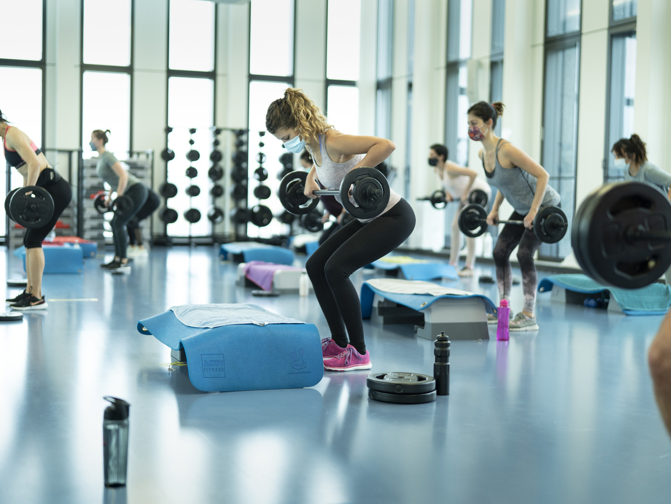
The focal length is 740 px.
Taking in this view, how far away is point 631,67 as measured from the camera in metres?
8.53

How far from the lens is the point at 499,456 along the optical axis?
2.39 metres

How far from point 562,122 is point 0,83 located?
355 inches

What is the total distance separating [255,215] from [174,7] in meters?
4.42

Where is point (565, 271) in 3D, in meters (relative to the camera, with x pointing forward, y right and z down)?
(8.99, 2.78, 0.24)

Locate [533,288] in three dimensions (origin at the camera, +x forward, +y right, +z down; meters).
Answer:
(5.06, 1.35, 0.25)

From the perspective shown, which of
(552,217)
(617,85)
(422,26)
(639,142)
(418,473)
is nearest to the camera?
(418,473)

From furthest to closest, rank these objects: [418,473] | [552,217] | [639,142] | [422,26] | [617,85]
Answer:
[422,26], [617,85], [639,142], [552,217], [418,473]

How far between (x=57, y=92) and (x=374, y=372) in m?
10.5

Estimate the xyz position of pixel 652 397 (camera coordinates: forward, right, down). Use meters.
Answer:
(3.24, 1.38, 0.63)

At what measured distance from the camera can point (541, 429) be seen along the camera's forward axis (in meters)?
2.72

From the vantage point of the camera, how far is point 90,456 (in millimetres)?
2280

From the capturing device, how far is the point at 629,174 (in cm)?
565

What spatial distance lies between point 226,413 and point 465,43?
9.48m

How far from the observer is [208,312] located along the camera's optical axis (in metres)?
3.61

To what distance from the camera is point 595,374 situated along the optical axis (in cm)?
374

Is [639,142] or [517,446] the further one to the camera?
[639,142]

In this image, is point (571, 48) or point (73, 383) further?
point (571, 48)

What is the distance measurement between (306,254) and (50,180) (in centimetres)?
682

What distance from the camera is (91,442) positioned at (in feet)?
7.95

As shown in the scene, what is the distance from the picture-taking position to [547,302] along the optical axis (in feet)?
21.5

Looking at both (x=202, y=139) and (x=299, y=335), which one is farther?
(x=202, y=139)

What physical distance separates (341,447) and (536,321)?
331 cm
